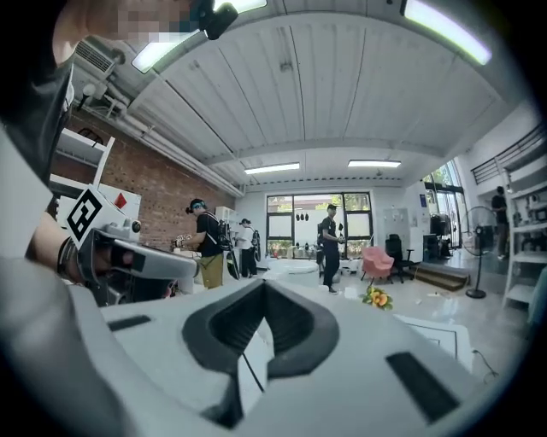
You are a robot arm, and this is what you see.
**Question:** What's the distance from my viewpoint to the spot at column 341, row 219?
**Answer:** About 3.8 metres.

**Question:** So how far away from us is the spot at column 314, row 193 in this picture?
**Answer:** About 4.1 metres.

**Question:** Roughly how far is the spot at column 314, row 193 from the spot at column 149, row 174 in the actual scene?
**Answer:** About 4.4 metres.

